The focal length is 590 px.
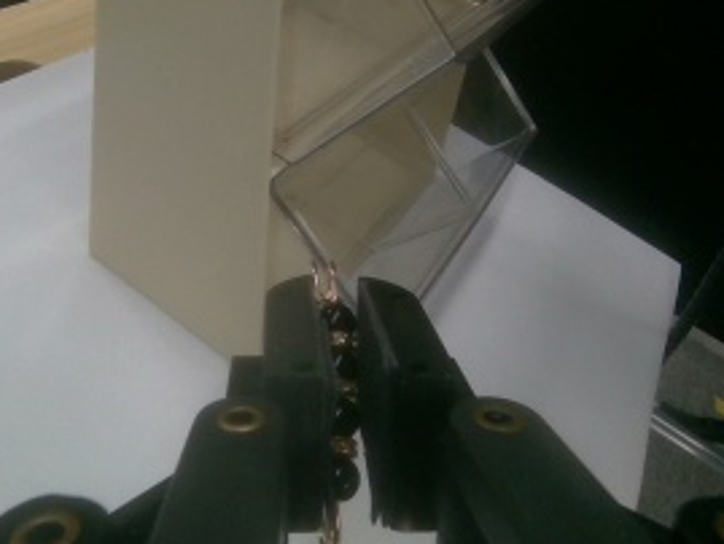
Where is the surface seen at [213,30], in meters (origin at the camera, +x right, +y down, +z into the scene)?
(-0.052, -0.085, 0.204)

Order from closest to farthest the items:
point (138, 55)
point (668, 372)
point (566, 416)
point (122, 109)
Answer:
point (138, 55) < point (122, 109) < point (566, 416) < point (668, 372)

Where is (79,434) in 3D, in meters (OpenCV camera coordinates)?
(-0.133, 0.077, 0.259)

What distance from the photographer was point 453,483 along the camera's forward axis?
7.6 cm

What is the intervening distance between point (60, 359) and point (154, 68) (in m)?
0.153

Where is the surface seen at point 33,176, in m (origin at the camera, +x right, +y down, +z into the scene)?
(-0.205, -0.060, 0.343)

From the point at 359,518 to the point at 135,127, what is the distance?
0.703ft

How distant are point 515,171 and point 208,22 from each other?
396 mm

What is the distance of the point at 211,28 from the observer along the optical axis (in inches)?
8.01

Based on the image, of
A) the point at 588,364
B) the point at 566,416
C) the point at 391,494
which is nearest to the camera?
the point at 391,494

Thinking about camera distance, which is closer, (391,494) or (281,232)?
(391,494)

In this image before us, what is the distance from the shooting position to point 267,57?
20.0 cm

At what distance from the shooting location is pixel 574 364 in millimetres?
420

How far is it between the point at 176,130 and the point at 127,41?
0.126 ft

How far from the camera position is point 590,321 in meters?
0.457

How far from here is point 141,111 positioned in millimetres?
242

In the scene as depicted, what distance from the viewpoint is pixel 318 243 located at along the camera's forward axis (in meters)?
0.247

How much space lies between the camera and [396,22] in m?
0.356

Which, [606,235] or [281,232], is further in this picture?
[606,235]

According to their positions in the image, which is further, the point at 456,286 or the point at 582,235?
the point at 582,235

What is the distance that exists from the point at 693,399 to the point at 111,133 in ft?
5.304

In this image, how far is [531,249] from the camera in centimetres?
48.6

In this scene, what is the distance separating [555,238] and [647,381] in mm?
133
